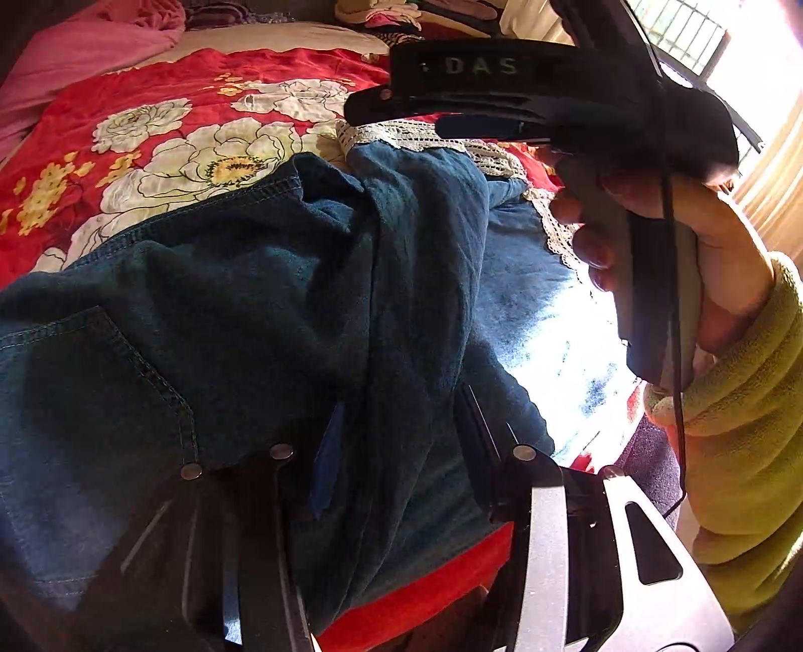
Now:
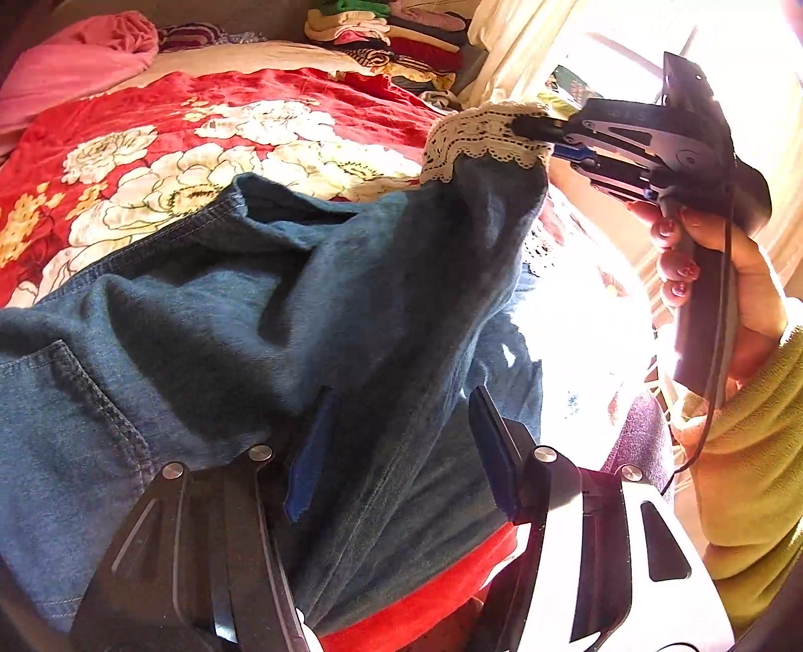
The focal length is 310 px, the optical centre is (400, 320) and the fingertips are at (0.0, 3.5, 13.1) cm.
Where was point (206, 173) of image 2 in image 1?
[244, 146]
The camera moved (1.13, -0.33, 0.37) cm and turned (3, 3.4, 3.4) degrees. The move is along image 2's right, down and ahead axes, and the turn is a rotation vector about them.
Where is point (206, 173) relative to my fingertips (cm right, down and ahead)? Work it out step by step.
Same point in image 1: (244, 146)
Lens distortion: too large to triangulate
Estimated depth: about 18.6 cm
Right of the camera: about -15.1 cm
Down from the camera: about -11.4 cm
From the fingertips = (right, down, depth) - fingertips = (-15.1, -11.4, 18.6) - (0.0, 3.5, 13.1) = (-15.1, -14.9, 5.5) cm
Between the fingers? no
